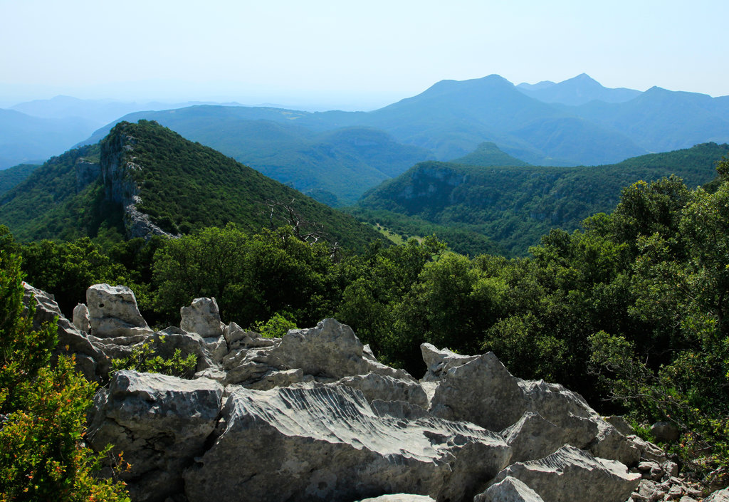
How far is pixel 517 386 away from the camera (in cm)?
1460

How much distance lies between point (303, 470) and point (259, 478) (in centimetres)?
100

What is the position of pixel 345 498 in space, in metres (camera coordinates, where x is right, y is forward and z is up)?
(-0.45, 9.49, -5.86)

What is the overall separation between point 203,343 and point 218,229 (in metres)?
27.4

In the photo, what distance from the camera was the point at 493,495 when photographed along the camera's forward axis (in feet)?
31.0

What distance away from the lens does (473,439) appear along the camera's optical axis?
11570mm

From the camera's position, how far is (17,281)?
948 centimetres

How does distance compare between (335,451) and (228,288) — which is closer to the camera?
(335,451)

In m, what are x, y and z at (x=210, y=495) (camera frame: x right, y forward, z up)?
(-3.46, 8.99, -5.48)

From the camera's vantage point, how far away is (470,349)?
30.2 m

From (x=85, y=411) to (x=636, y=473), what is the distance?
55.0 feet

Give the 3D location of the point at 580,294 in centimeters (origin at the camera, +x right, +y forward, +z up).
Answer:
(1443, 2673, -290)

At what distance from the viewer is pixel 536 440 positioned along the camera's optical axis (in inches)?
506

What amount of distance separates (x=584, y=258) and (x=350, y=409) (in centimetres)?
2644

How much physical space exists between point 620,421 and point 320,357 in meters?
13.0

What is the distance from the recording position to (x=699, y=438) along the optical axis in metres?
14.9

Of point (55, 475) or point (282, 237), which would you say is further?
point (282, 237)

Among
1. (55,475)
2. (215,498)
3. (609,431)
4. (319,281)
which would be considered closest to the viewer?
(55,475)

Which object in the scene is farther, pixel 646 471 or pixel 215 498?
pixel 646 471

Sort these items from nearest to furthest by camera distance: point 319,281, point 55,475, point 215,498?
1. point 55,475
2. point 215,498
3. point 319,281

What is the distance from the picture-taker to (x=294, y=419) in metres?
9.87

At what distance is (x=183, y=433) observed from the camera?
9219 mm

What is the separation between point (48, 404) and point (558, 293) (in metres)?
28.7
